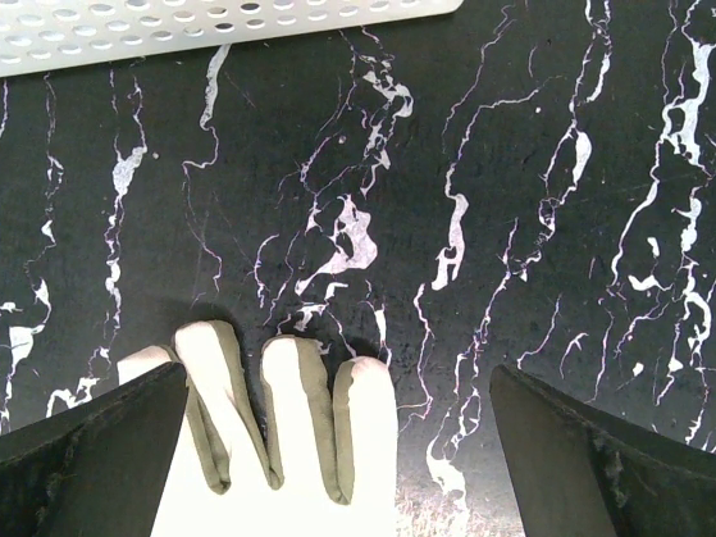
1. Is 40 cm more than the distance from the fingertips to the glove at (279, 528)? Answer in JSON.
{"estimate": true}
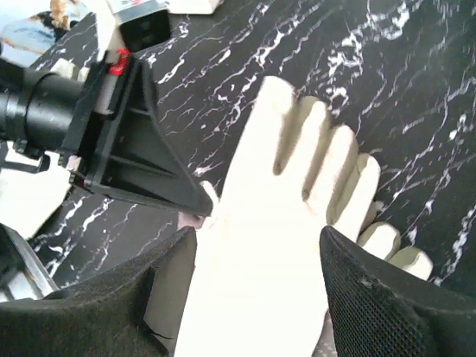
2. Is 8 cm more than the distance from the fingertips to the glove at (299, 178)? Answer in JSON.
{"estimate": false}
